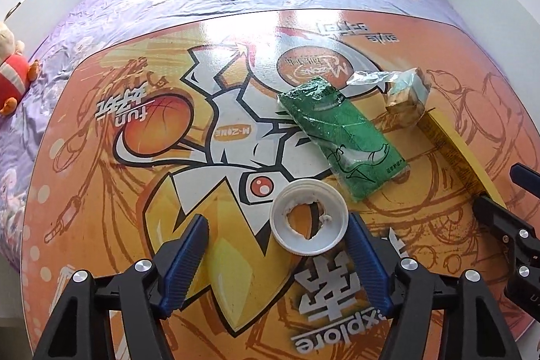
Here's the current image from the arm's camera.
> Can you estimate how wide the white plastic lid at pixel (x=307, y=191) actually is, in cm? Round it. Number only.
4
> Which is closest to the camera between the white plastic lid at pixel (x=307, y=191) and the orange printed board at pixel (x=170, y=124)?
white plastic lid
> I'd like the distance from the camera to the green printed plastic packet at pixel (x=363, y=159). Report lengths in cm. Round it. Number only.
13
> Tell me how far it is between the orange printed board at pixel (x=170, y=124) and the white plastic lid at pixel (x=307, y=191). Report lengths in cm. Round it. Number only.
11
